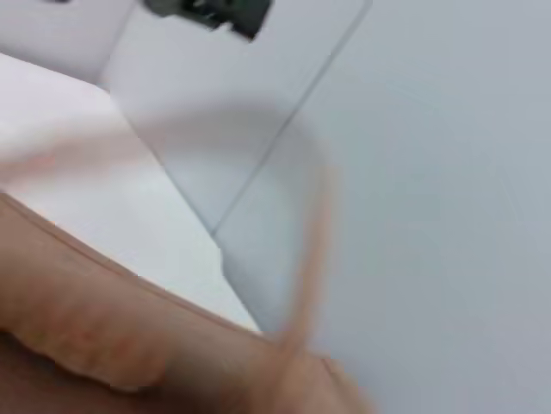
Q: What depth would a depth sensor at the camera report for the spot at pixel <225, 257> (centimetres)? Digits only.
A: 60.3
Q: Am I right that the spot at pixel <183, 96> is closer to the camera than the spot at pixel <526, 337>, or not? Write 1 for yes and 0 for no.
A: 0
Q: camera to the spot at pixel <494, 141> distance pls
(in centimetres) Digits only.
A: 42.9
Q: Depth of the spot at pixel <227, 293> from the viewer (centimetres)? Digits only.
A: 56.3
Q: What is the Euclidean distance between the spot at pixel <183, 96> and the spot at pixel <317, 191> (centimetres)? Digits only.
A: 25.8
